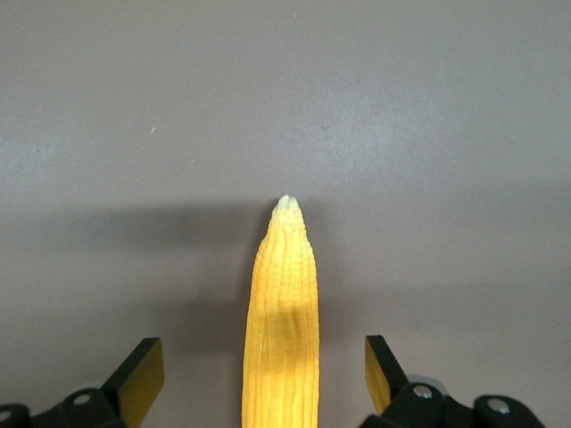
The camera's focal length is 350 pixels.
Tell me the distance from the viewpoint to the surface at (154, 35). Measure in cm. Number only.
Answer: 22.5
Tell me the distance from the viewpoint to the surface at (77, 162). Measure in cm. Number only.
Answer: 23.3
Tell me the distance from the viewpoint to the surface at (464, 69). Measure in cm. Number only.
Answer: 22.7
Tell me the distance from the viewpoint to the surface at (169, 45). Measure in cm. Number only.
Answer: 22.6
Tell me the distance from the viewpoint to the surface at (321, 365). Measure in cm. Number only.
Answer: 24.7
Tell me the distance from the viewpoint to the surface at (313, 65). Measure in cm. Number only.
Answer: 22.7
